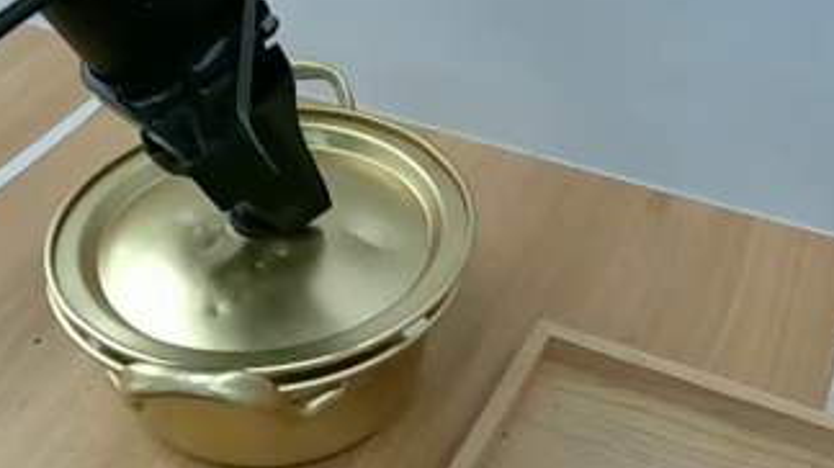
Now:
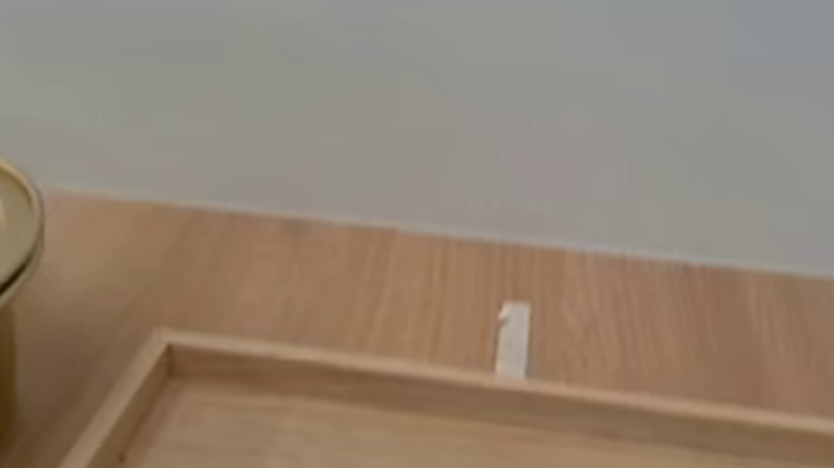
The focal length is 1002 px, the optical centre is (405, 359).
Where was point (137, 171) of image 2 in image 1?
[525, 129]
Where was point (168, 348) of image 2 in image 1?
[550, 339]
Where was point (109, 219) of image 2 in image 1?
[496, 173]
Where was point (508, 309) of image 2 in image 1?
out of view
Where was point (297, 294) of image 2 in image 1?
[657, 280]
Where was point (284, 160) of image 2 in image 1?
[662, 141]
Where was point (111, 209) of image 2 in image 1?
[498, 161]
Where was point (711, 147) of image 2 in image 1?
out of view
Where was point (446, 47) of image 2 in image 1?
out of view
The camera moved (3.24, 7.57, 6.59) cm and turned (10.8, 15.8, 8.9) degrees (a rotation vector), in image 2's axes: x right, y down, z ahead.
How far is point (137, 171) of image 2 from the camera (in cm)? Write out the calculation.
In image 1: (525, 129)
Lens distortion: small
With the camera's turn undone = (525, 129) rotated by (-10.8, -15.8, -8.9) degrees = (226, 327)
Disparity in y = 327 − 171 = 156 px
Pixels from centre = 327 − 359 = -32 px
Depth = (focal length × move down − pixels from centre × move ahead) ÷ disparity = (1002 × 7.57 − (-32) × 6.59) ÷ 156 = (7585.14 − (-210.88)) ÷ 156 = 7796.02 ÷ 156 = 50.0 cm
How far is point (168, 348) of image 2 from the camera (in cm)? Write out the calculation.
In image 1: (550, 339)
Lens distortion: small
With the camera's turn undone = (550, 339) rotated by (-10.8, -15.8, -8.9) degrees = (282, 529)
Disparity in y = 529 − 348 = 181 px
Pixels from centre = 529 − 359 = 170 px
Depth = (focal length × move down − pixels from centre × move ahead) ÷ disparity = (1002 × 7.57 − 170 × 6.59) ÷ 181 = (7585.14 − 1120.3) ÷ 181 = 6464.84 ÷ 181 = 35.7 cm
